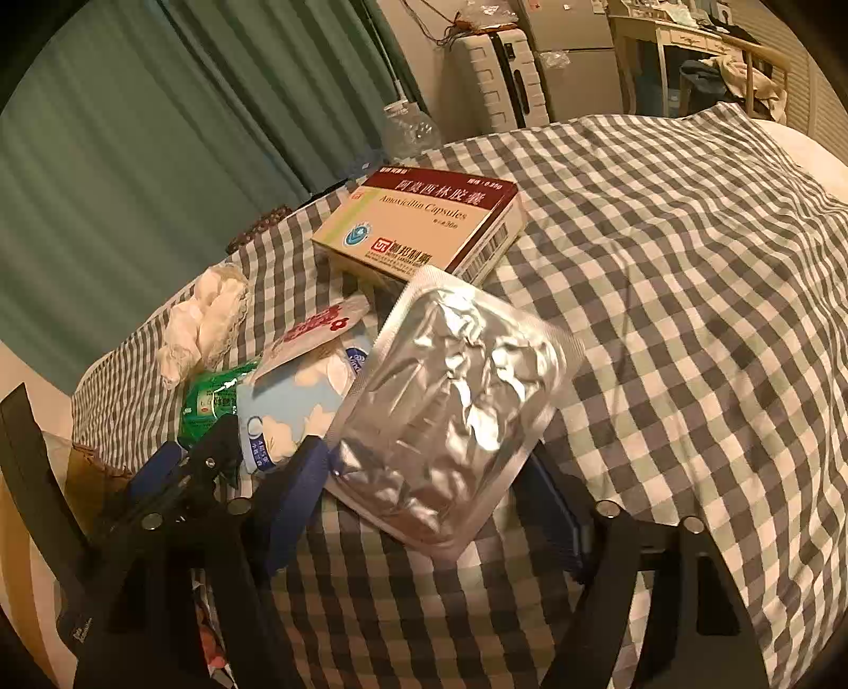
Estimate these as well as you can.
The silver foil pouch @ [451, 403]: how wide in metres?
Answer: 0.065 m.
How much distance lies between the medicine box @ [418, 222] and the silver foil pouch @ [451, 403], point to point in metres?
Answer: 0.092 m.
